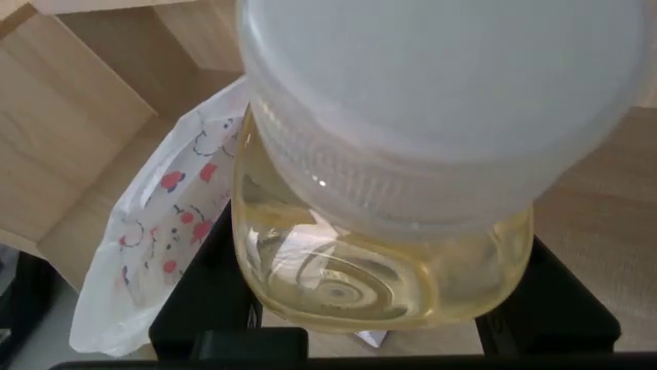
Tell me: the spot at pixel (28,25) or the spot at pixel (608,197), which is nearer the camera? The nearer one is the spot at pixel (608,197).
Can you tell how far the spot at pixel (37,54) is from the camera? I'd say 21.1 in.
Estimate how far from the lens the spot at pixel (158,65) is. I'd say 26.4 in.
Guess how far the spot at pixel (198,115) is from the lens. Looks like 14.7 in.
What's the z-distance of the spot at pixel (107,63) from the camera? The camera is 23.6 in from the spot at pixel (107,63).
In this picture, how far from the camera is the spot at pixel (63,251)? Roughly 21.9 in from the viewpoint.
